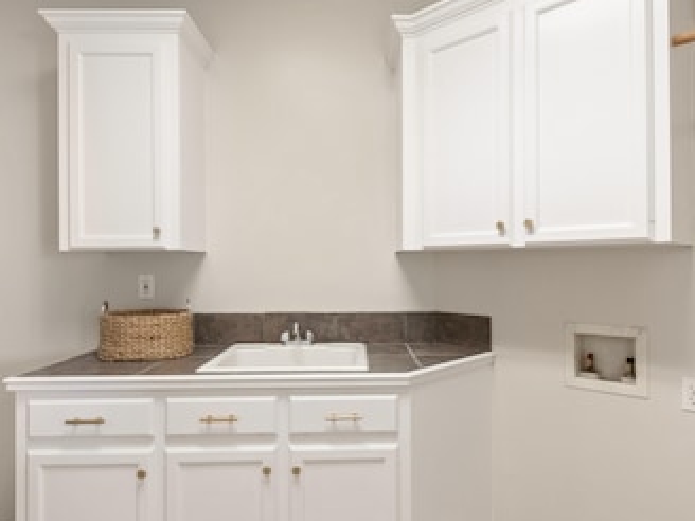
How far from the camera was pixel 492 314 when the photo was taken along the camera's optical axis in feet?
6.43

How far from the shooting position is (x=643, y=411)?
1.52 m

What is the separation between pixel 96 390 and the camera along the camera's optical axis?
1.65 metres

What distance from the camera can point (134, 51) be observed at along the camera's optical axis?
75.9 inches

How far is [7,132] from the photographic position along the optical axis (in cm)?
230

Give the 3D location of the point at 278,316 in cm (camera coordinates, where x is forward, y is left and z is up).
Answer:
(223, 30, -27)

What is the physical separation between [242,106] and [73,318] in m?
1.26

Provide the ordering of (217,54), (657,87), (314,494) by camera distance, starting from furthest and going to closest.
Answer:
1. (217,54)
2. (314,494)
3. (657,87)

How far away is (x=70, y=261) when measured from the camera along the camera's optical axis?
7.50 ft

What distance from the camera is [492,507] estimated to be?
1904 millimetres

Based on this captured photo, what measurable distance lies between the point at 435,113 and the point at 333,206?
2.20ft

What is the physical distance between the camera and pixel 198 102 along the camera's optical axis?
217cm

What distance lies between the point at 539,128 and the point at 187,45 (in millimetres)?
1471

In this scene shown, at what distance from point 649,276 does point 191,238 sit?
1808 millimetres

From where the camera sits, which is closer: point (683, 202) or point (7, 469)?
point (683, 202)

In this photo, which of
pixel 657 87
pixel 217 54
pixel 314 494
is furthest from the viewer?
pixel 217 54

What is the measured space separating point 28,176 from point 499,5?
2.17 m

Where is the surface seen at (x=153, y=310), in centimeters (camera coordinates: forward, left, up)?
(223, 87, -23)

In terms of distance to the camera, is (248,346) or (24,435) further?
(248,346)

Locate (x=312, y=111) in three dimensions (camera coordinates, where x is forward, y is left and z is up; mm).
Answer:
(2242, 141, 710)

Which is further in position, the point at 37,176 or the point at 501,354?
the point at 37,176

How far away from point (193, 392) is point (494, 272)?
4.16 feet

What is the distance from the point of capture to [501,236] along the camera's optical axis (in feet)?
5.32
